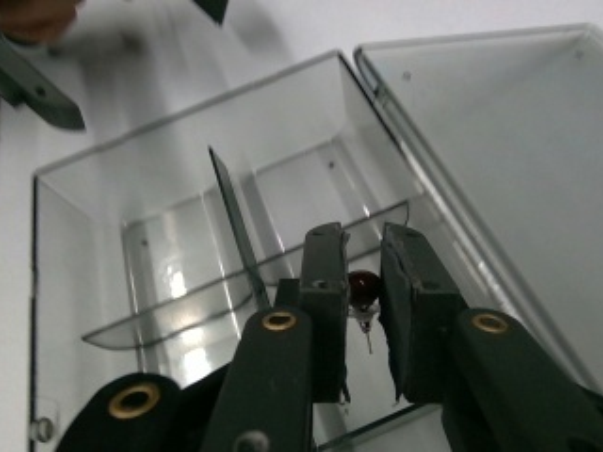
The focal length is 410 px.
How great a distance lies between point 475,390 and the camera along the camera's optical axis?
0.057 metres

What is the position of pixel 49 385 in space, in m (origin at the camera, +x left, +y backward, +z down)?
(0.070, -0.117, 0.044)

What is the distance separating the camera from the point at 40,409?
11.0 cm

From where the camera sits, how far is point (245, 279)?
5.58 inches

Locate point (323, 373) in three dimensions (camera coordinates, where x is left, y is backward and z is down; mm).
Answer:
(-4, -74, 27)

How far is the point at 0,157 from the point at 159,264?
13.2 cm

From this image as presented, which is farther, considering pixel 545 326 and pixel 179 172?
pixel 179 172

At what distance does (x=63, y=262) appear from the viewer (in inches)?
5.72

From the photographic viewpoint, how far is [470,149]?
0.566ft

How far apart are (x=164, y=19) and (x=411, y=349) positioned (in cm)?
27.8

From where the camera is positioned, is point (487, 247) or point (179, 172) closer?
point (487, 247)

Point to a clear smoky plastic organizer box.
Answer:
[155,189]

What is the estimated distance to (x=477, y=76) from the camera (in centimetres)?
19.2

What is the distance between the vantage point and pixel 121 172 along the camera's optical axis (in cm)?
16.2

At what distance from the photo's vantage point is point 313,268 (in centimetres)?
7.9

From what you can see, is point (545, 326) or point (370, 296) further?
point (545, 326)

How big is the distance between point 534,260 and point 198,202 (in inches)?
5.53

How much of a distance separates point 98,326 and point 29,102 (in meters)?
0.087
